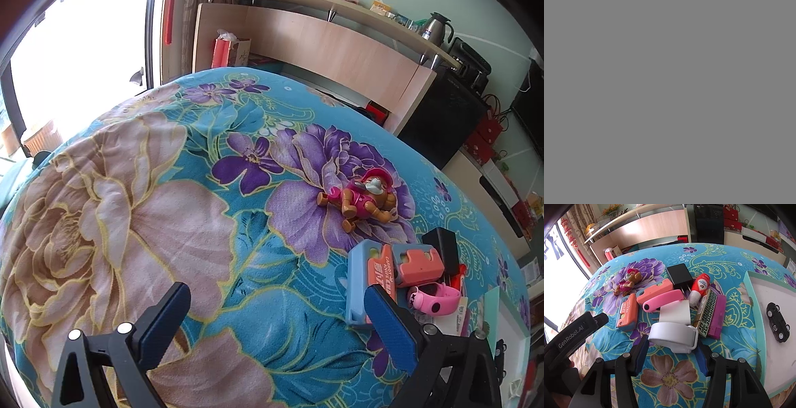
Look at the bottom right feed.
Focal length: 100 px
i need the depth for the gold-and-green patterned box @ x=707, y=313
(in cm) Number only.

13.0

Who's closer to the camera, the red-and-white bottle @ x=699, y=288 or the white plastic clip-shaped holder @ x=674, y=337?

white plastic clip-shaped holder

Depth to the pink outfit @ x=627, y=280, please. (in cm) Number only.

19.7

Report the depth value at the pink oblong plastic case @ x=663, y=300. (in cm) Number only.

12.8

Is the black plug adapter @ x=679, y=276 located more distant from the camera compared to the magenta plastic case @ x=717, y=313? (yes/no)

yes

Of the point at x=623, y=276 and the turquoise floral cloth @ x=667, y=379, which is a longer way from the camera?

point at x=623, y=276

